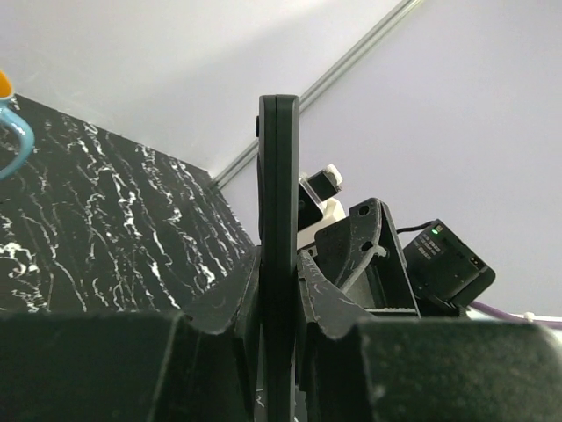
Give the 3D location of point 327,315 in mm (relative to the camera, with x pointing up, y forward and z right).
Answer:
(-24, 80, 10)

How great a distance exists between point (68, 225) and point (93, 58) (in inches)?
12.13

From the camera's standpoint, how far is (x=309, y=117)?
3.154 feet

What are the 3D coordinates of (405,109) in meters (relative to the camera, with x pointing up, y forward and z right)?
(0.262, 0.853, 0.308)

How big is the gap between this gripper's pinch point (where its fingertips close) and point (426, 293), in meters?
0.180

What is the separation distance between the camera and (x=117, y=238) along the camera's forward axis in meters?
0.502

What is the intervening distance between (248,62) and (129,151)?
325mm

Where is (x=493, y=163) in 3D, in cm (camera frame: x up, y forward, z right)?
(11.1, 75.3, 46.8)

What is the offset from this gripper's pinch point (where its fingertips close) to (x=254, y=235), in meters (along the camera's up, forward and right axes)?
(-0.038, 0.783, -0.074)

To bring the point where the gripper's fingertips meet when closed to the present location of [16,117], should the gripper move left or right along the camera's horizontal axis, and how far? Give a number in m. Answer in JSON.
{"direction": "left", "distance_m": 0.263}

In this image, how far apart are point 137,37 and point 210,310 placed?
2.111ft

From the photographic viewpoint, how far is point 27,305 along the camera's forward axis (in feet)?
1.098

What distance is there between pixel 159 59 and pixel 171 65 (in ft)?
0.096

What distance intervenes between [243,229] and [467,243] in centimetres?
53.8

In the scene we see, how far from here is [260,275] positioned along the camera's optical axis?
4.53 inches

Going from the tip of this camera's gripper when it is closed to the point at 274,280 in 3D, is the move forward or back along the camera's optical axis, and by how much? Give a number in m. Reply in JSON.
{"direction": "back", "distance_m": 0.035}

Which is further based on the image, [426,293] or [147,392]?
[426,293]

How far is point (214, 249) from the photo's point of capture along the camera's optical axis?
2.334 feet

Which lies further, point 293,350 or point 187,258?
point 187,258

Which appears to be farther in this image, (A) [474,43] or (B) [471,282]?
(A) [474,43]

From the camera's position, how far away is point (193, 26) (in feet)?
2.051

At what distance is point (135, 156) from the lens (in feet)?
2.353

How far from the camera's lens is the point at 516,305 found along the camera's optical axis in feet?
2.294

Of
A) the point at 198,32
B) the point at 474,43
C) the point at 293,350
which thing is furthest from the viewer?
the point at 474,43

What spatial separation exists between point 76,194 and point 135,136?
0.959 feet

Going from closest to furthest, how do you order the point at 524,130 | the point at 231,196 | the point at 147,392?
the point at 147,392 < the point at 524,130 < the point at 231,196

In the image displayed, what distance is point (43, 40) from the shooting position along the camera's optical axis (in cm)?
51.2
